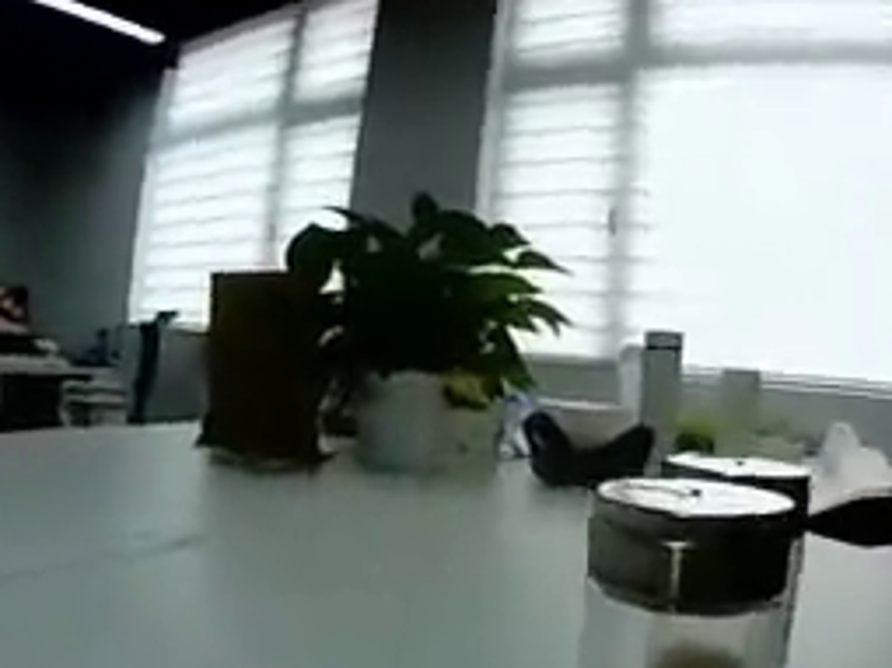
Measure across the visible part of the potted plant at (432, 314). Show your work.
Physical size ≈ 34.5 cm
Edge pixels: (412, 213), (462, 464)
Size in pixels = √((462 - 412)² + (464 - 213)²) = 256 px
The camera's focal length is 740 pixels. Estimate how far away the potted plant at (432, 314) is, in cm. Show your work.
Depth = focal length × physical size / size in pixels = 740 × 34.5 / 256 = 99.7 cm
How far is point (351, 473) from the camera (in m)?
0.877
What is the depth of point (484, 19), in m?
2.739
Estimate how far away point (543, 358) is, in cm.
264.2
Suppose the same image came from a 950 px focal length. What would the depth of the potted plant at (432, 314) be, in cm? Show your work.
Depth = focal length × physical size / size in pixels = 950 × 34.5 / 256 = 128.0 cm
